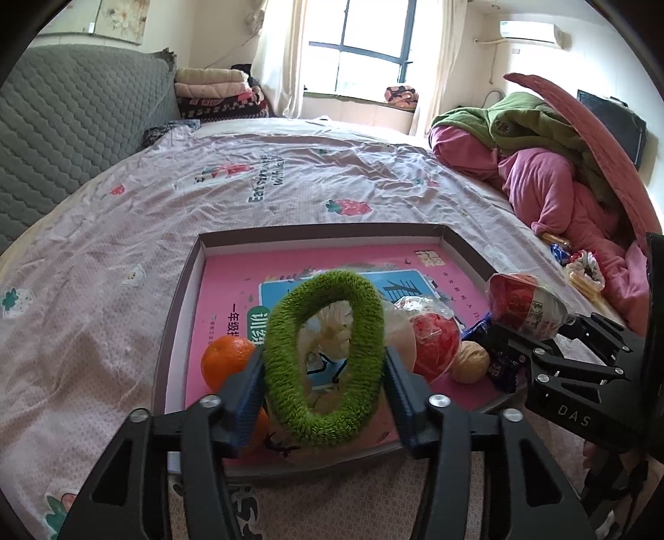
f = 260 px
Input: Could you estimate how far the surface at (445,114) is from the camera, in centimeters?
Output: approx. 84.9 centimeters
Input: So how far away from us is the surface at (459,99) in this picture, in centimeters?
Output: approx. 217.6 centimeters
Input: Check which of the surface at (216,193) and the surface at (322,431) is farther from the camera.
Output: the surface at (216,193)
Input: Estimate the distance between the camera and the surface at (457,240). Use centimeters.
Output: approx. 28.9 centimeters
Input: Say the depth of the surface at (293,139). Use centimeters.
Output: approx. 68.2 centimeters
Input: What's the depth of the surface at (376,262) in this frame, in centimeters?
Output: approx. 27.5 centimeters
